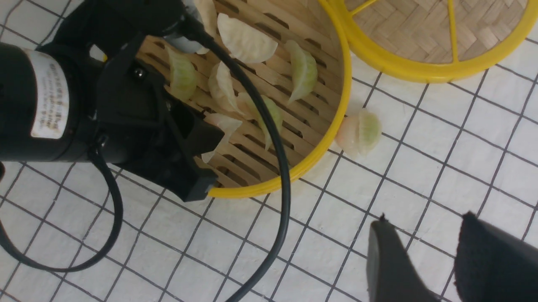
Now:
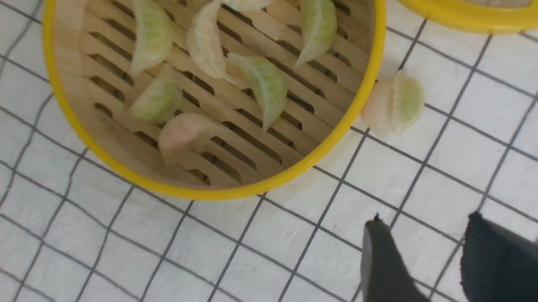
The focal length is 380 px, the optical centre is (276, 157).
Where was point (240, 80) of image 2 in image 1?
[247, 113]
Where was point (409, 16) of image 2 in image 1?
[369, 69]
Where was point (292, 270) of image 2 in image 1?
[287, 261]
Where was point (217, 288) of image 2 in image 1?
[228, 278]
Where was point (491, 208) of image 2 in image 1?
[433, 210]
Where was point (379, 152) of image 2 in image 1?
[351, 168]
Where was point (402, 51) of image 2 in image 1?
[364, 95]
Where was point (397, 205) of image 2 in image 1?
[365, 208]
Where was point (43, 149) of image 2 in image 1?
[87, 168]
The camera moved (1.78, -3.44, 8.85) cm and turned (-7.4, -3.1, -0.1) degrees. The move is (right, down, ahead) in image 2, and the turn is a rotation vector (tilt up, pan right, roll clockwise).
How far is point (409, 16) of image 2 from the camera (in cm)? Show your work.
In image 1: (369, 69)
Lens distortion: small
Corrected for the turn = (369, 69) rotated by (7.4, 3.1, 0.1) degrees = (396, 14)
Shift in x = 396 - 409 = -13 px
Pixels from centre = 396 - 276 = 120 px
Depth = (focal length × move right - pixels from centre × move ahead) / shift = (380 × 1.78 - 120 × 8.85) / (-13) = (676.4 - 1062) / (-13) = -385.6 / (-13) = 29.7 cm
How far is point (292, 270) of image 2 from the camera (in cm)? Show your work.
In image 1: (287, 261)
Lens distortion: small
Corrected for the turn = (287, 261) rotated by (7.4, 3.1, 0.1) degrees = (307, 210)
Shift in y = 210 - 270 = -60 px
Pixels from centre = 210 - 157 = 53 px
Depth = (focal length × move down - pixels from centre × move ahead) / shift = (380 × (-3.44) - 53 × 8.85) / (-60) = (-1307.2 - 469.05) / (-60) = -1776.25 / (-60) = 29.6 cm
